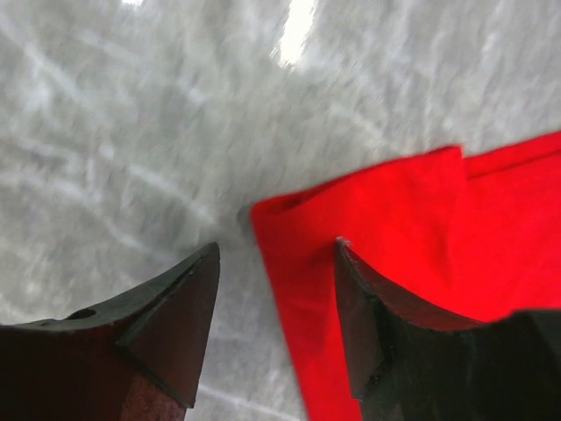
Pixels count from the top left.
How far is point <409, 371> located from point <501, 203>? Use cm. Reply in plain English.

The direct distance between point <409, 371> and point <501, 203> works out to 14.4 cm.

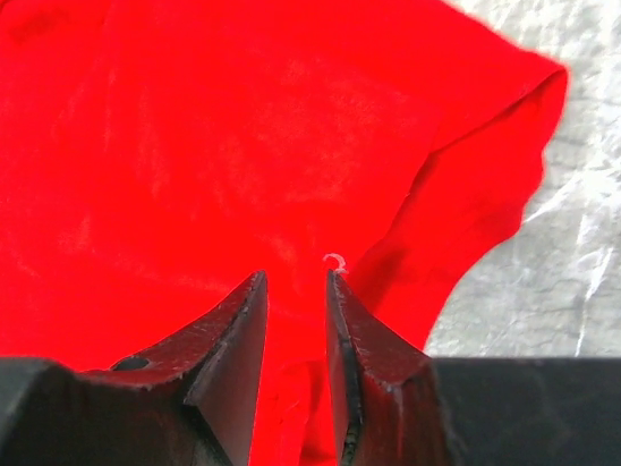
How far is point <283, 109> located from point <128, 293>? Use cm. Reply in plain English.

The direct distance between point <283, 109> and point <128, 293> works out to 12.5 cm.

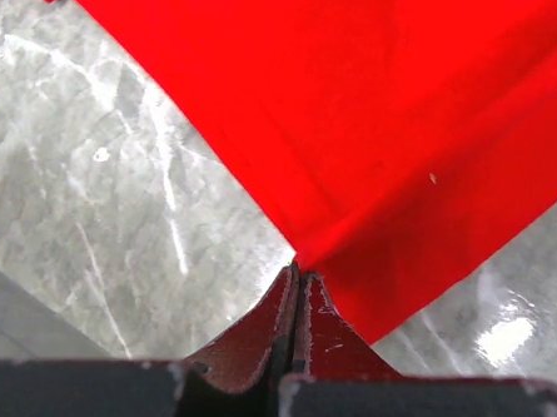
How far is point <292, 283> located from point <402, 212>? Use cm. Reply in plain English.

The direct distance between point <292, 283> and point <402, 212> works out to 7.3 cm.

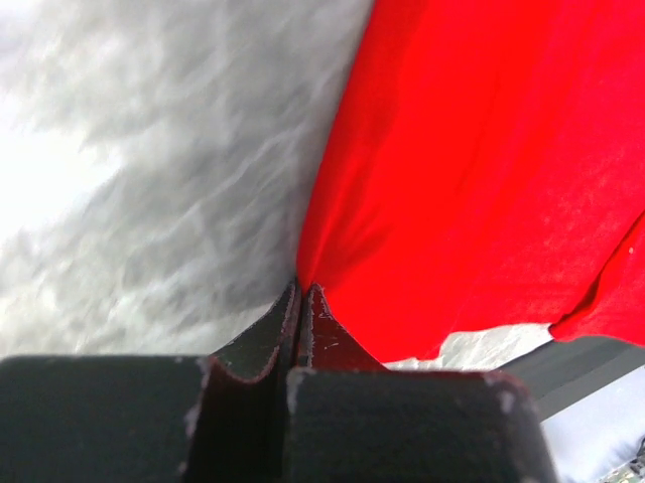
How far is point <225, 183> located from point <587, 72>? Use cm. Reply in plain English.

The direct distance between point <225, 183> and point <587, 72> works out to 13.5 cm.

